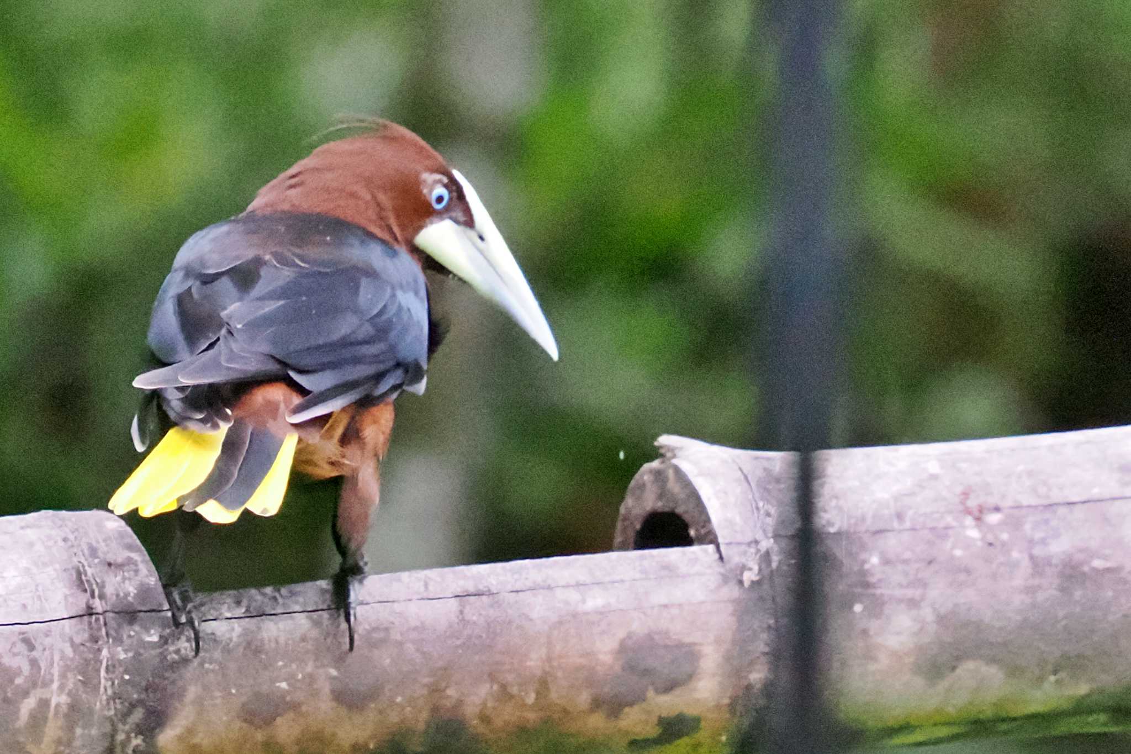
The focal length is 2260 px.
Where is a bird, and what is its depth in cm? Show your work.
Pixel: (308, 342)
Opposite edges: (163, 586), (434, 152)
Span in the image = √((434 − 163)² + (586 − 152)²) = 512 px
Actual span ≈ 17.0 cm
Distance from the camera = focal length × actual span ÷ span in the image = 2260 × 17.0 ÷ 512 = 75.0 cm
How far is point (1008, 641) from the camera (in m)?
0.683
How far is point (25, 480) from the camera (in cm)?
101.7
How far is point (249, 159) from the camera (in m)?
1.001
